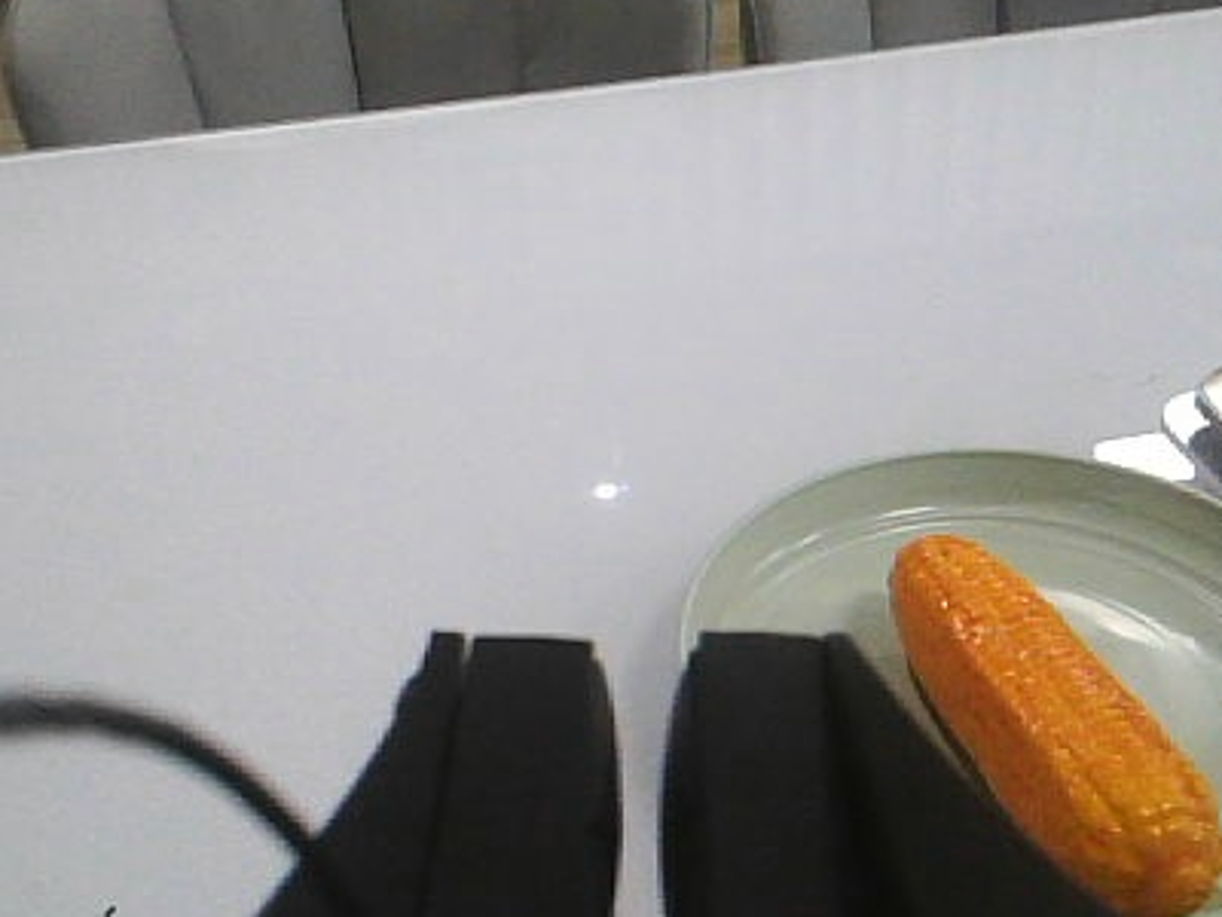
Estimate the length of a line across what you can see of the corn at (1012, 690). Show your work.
True size: about 12.8 cm
Opposite edges: (896, 564), (1206, 899)
Apparent size = sqrt((1206 - 896)^2 + (899 - 564)^2) = 456 px
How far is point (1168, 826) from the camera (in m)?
0.354
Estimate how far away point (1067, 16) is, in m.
1.241
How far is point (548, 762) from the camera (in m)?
0.096
